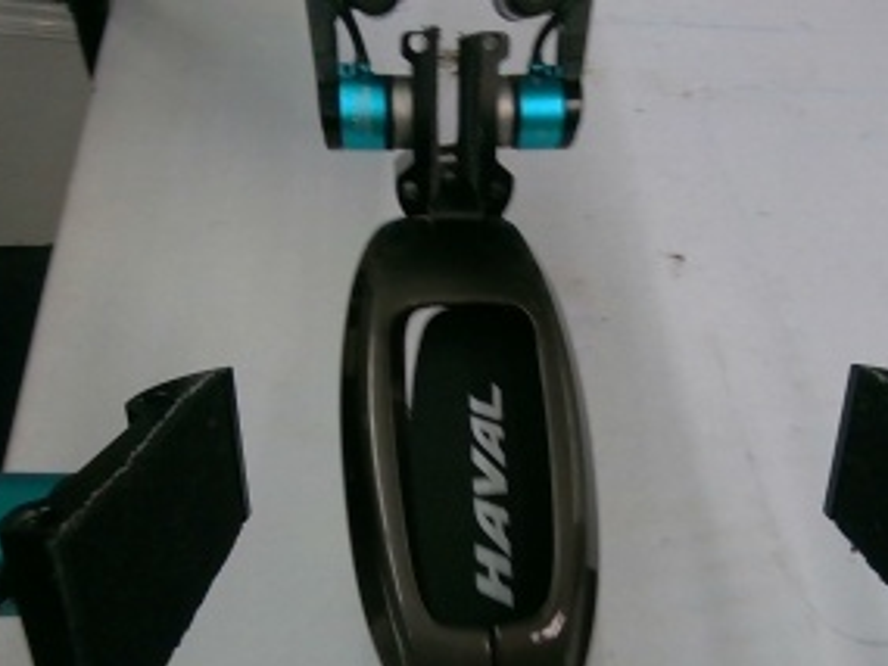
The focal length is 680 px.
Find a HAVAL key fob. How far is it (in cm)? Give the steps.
Position in the image: (462, 418)
Edge pixels: (345, 477), (588, 461)
Span in the image = √((588 - 345)² + (477 - 461)²) = 244 px
Real span ≈ 4.0 cm
Depth = focal length · real span / span in the image = 680 · 4.0 / 244 = 11.1 cm
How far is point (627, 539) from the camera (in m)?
0.24
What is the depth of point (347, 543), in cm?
22.3
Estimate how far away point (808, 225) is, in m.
0.32
